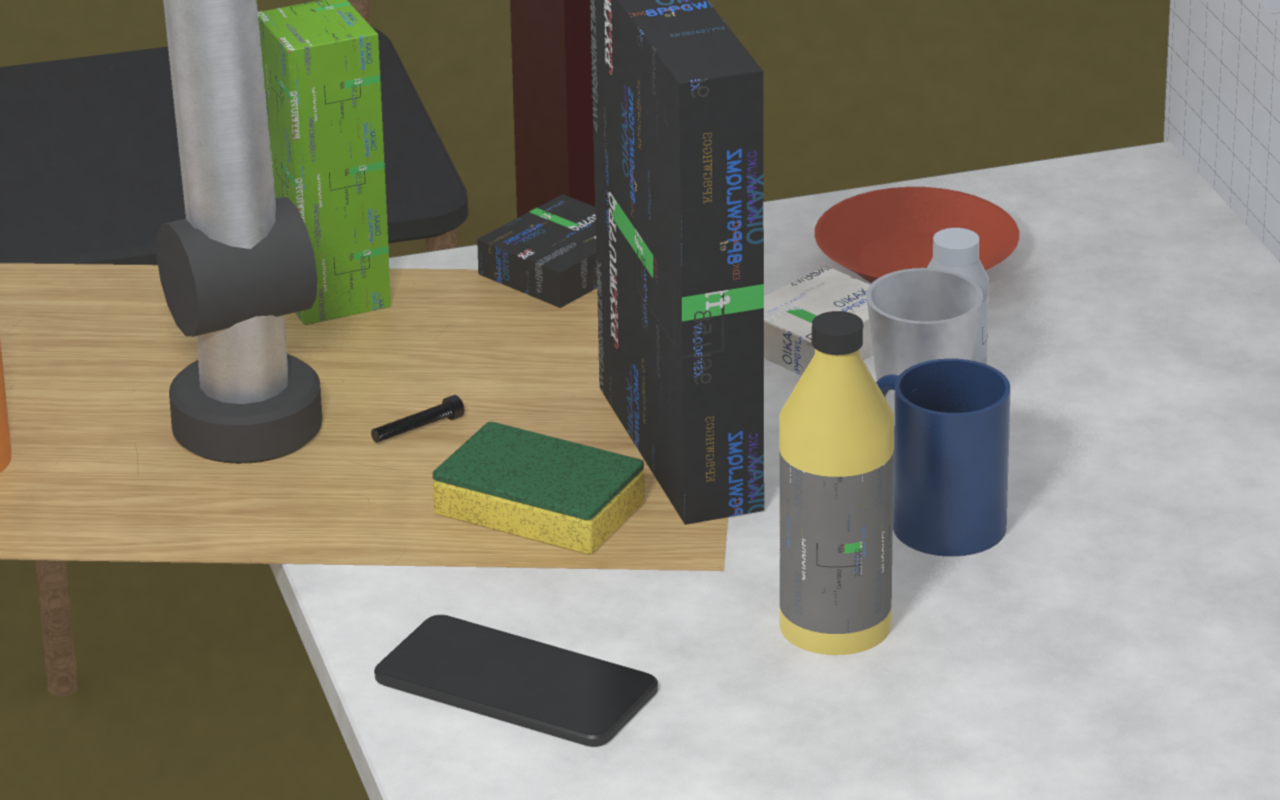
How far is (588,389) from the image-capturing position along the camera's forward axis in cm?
297.5

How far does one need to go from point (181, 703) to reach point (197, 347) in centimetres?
134.8

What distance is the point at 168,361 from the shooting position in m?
3.017

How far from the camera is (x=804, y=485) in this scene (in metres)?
2.641

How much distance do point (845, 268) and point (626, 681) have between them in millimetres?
551

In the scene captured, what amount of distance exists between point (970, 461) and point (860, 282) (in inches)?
12.18

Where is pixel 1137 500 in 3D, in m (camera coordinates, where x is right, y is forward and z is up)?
(0.314, 2.842, -0.063)

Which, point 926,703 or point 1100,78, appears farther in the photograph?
point 1100,78

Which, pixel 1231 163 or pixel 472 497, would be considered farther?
pixel 1231 163

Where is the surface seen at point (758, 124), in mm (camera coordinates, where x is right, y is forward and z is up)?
(71, 2700, 165)

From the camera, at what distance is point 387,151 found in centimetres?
416.6

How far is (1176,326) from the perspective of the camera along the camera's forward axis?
303.9cm

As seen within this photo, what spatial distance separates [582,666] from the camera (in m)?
2.670

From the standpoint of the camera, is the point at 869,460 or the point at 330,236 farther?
the point at 330,236

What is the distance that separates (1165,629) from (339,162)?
0.667 m

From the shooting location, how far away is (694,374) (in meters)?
2.771

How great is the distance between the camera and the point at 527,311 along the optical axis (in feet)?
10.072
